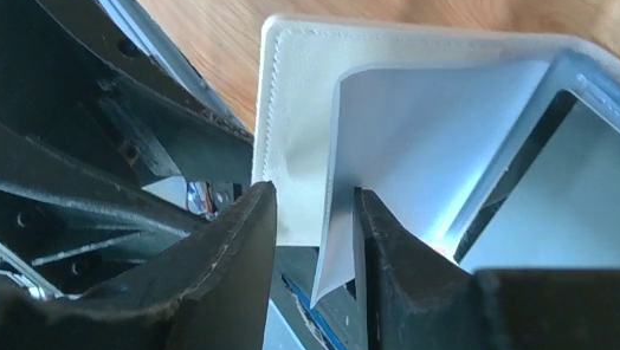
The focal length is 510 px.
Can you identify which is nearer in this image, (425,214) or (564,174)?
(564,174)

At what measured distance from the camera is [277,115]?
5.30 inches

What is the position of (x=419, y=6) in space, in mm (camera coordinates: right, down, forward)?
(38, -58, 170)

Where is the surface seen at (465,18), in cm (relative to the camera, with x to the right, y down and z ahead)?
(4.9, -5.0, 15.5)

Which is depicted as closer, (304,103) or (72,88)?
(304,103)

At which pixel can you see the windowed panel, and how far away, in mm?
(607, 200), 135 mm

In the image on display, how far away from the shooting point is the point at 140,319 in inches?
1.99

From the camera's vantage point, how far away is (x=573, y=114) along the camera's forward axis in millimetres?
130

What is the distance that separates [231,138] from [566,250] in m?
0.120

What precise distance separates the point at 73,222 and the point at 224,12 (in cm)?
18.5

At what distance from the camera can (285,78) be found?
0.126 metres

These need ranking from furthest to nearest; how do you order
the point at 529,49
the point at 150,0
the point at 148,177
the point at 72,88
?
the point at 150,0, the point at 148,177, the point at 72,88, the point at 529,49

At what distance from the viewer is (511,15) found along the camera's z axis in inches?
5.52

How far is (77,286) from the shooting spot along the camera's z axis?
0.188 metres

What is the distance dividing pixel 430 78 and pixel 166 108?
0.352 feet

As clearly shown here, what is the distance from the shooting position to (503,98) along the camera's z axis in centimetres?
13.6

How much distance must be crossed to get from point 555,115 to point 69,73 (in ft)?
0.556

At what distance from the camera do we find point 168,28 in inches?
17.03
